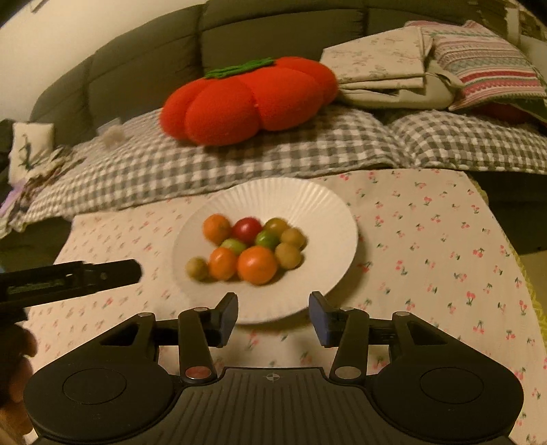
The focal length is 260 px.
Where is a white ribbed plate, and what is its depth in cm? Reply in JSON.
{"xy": [270, 195], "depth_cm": 34.5}
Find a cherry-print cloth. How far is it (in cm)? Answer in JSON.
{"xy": [427, 240], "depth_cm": 27.5}
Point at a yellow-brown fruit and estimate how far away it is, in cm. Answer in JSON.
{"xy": [197, 269], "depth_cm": 25.5}
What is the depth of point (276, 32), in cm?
64.0
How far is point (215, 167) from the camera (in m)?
0.414
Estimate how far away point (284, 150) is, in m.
0.404
